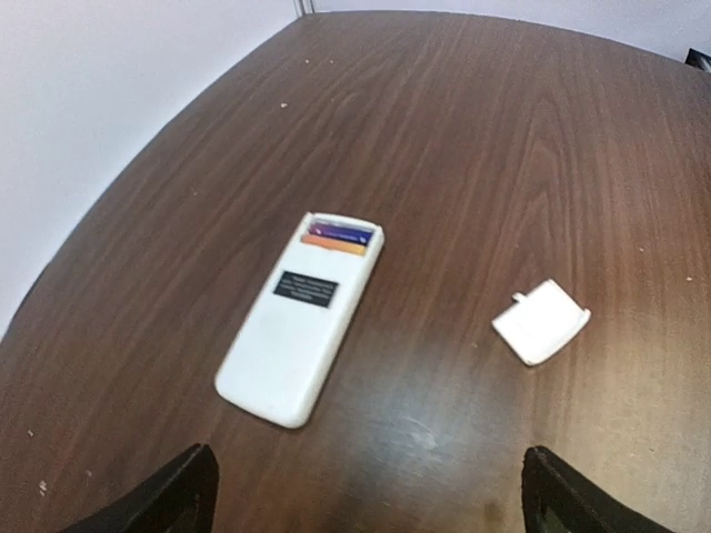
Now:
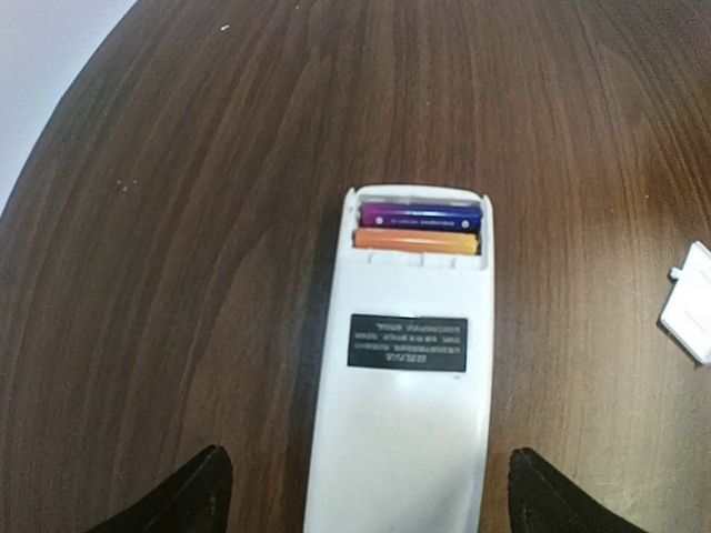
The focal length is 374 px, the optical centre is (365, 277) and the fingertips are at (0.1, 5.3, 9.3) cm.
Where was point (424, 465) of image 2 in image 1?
[289, 351]
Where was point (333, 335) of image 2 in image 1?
[271, 278]
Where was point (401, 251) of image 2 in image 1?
[321, 246]
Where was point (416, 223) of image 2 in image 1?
[336, 236]
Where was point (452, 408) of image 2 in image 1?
[314, 325]
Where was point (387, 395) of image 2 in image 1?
[284, 311]
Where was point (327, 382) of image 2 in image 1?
[259, 298]
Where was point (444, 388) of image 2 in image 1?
[314, 314]
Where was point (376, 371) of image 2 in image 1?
[284, 298]
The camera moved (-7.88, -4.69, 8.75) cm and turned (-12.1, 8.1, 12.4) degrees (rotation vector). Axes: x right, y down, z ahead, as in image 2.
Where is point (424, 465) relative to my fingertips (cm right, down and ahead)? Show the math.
Same point in image 1: (289, 351)
Lens distortion: noticeable, but triangulation still works here
Corrected for the turn = (289, 351) rotated by (12.1, -8.1, -12.4) degrees = (244, 293)
Disparity in x = 244 - 424 = -180 px
Pixels from centre = 244 - 365 = -121 px
Depth = (focal length * move right - pixels from centre * move ahead) / disparity = (374 * (-7.88) - (-121) * 8.75) / (-180) = (-2947.12 - (-1058.75)) / (-180) = -1888.37 / (-180) = 10.5 cm
Right of the camera ~ 1.8 cm
Down from the camera ~ 5.8 cm
Offset = (right, down, depth) - fingertips = (1.8, 5.8, 10.5) - (0.1, 5.3, 9.3) = (1.7, 0.5, 1.2) cm
Between the fingers? maybe
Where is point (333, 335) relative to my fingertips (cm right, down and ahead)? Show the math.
Same point in image 1: (271, 278)
Lens distortion: small
Corrected for the turn = (271, 278) rotated by (12.1, -8.1, -12.4) degrees = (204, 224)
Disparity in x = 204 - 333 = -129 px
Pixels from centre = 204 - 365 = -161 px
Depth = (focal length * move right - pixels from centre * move ahead) / disparity = (374 * (-7.88) - (-161) * 8.75) / (-129) = (-2947.12 - (-1408.75)) / (-129) = -1538.37 / (-129) = 11.9 cm
Right of the camera = (x - centre x) * depth / focal length = (333 - 365) * 11.9 / 374 = -1.0 cm
Down from the camera = (y - centre y) * depth / focal length = (335 - 277) * 11.9 / 374 = 1.8 cm
Offset = (right, down, depth) - fingertips = (-1.0, 1.8, 11.9) - (0.1, 5.3, 9.3) = (-1.1, -3.5, 2.6) cm
Between the fingers? no
